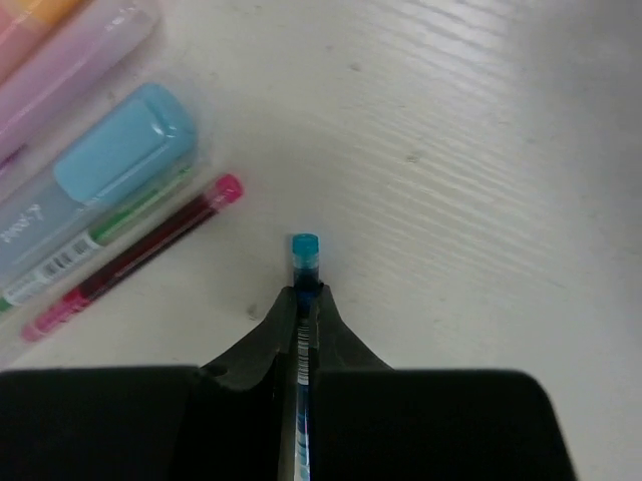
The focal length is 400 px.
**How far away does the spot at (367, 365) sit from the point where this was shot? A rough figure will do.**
8 centimeters

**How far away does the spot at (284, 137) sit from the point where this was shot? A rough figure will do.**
13 centimeters

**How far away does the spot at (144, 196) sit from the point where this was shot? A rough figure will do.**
14 centimeters

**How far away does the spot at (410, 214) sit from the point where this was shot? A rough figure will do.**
14 centimeters

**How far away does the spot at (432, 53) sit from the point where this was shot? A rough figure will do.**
12 centimeters

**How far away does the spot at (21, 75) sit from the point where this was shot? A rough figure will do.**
12 centimeters

